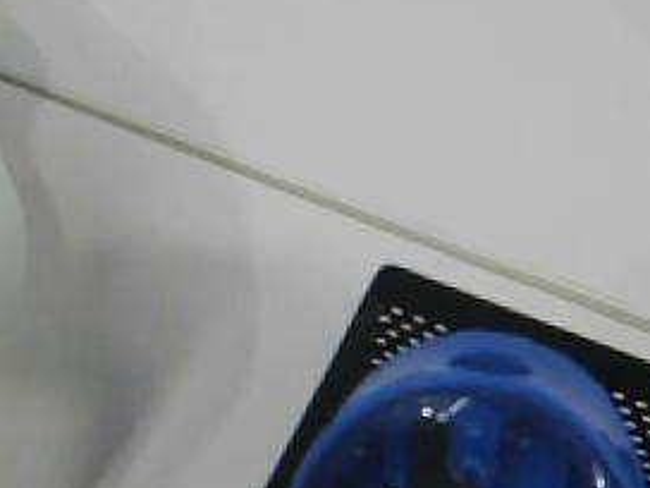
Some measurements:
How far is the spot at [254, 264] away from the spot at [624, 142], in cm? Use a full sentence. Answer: Going straight from the spot at [254, 264] to the spot at [624, 142] covers 11.0 centimeters.
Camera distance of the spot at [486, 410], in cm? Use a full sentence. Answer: The spot at [486, 410] lies at roughly 10.4 centimeters from the camera.
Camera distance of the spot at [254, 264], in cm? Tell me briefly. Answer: The camera depth at the spot at [254, 264] is 28.9 centimeters.
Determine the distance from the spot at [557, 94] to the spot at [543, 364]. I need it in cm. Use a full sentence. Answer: The Euclidean distance from the spot at [557, 94] to the spot at [543, 364] measures 22.8 centimeters.
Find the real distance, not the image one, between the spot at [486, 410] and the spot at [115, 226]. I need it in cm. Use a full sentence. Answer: A string stretched from the spot at [486, 410] to the spot at [115, 226] would measure 20.2 centimeters.
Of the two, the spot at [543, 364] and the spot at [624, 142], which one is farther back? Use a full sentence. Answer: Of the spot at [543, 364] and the spot at [624, 142], the one sitting further away is the spot at [624, 142].
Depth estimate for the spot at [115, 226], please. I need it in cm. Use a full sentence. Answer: The spot at [115, 226] lies at roughly 29.5 centimeters from the camera.
